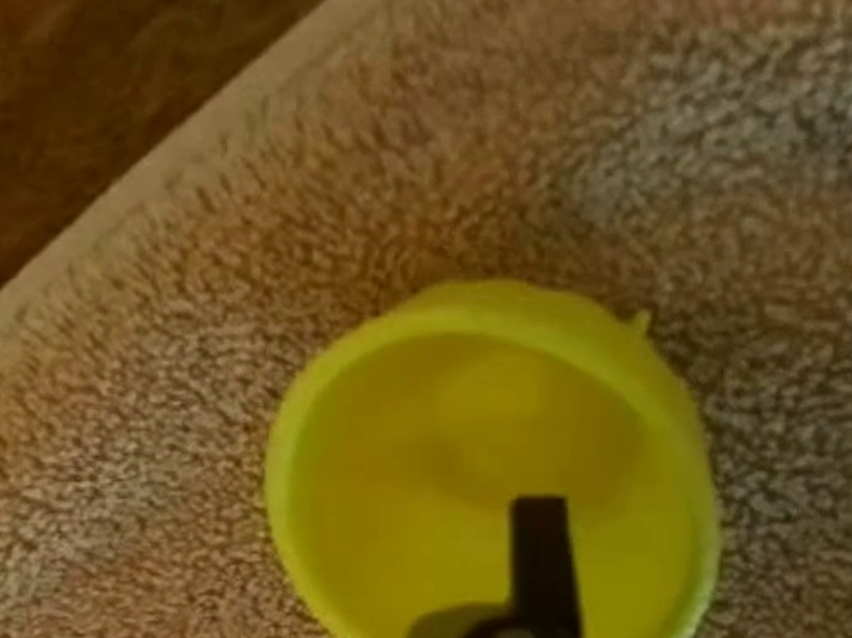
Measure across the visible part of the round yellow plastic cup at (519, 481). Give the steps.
Actual size ≈ 6.1 cm
Opposite edges: (264, 454), (717, 503)
Size in pixels = √((717 - 264)² + (503 - 454)²) = 456 px
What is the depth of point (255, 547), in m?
0.217
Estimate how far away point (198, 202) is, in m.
0.191
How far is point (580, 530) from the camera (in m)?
0.185
